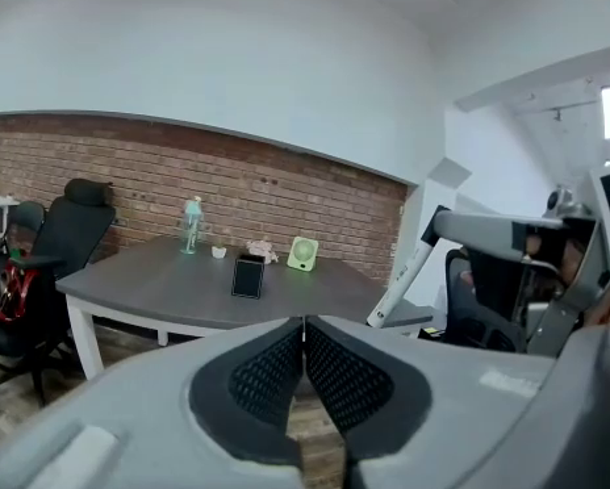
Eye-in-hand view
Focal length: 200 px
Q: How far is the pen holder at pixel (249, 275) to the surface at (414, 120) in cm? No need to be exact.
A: Looks like 165 centimetres.
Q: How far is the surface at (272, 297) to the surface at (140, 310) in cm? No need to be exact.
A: Looks like 39 centimetres.
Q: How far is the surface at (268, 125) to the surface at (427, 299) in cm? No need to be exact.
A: Looks like 181 centimetres.
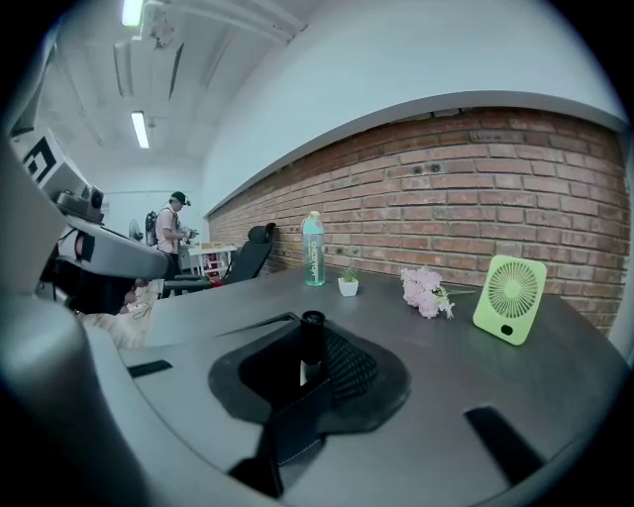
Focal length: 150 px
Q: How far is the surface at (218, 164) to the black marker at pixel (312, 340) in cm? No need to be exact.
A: Looks like 289 centimetres.
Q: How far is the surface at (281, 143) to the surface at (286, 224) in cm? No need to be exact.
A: Looks like 57 centimetres.
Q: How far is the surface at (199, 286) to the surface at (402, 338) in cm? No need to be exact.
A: Looks like 89 centimetres.
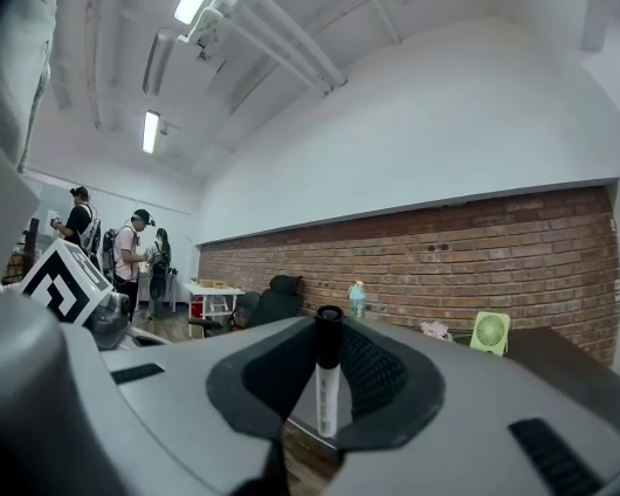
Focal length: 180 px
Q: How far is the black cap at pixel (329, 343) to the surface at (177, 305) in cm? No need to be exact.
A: Looks like 466 centimetres.
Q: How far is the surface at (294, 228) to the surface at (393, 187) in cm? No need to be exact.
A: Looks like 100 centimetres.
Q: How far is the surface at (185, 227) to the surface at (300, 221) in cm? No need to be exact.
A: Looks like 379 centimetres.
